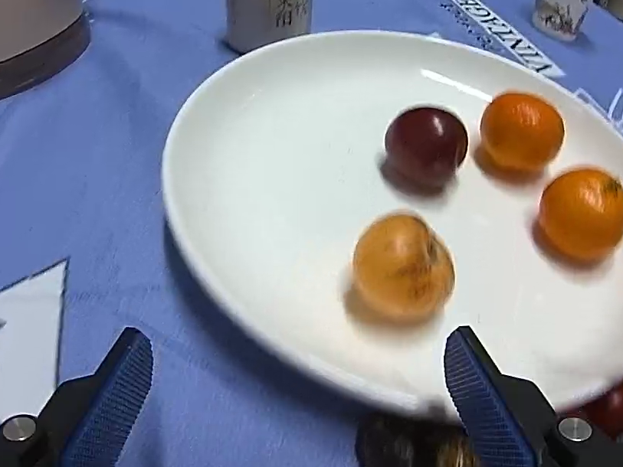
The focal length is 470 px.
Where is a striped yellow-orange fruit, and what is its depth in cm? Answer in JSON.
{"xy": [403, 268], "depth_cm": 15.7}
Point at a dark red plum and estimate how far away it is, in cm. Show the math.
Location: (426, 145)
Endpoints: (384, 147), (465, 154)
Size in pixels = √((465 − 384)² + (154 − 147)²) = 81 px
Actual size ≈ 3.9 cm
Depth = focal length × actual size ÷ size in pixels = 470 × 3.9 ÷ 81 = 22.6 cm
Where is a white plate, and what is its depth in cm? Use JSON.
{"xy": [267, 180], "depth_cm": 23.0}
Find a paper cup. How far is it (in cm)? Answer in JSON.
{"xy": [566, 4], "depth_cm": 38.6}
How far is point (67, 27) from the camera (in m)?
0.327
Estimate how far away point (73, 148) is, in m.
0.260
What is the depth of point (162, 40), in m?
0.357
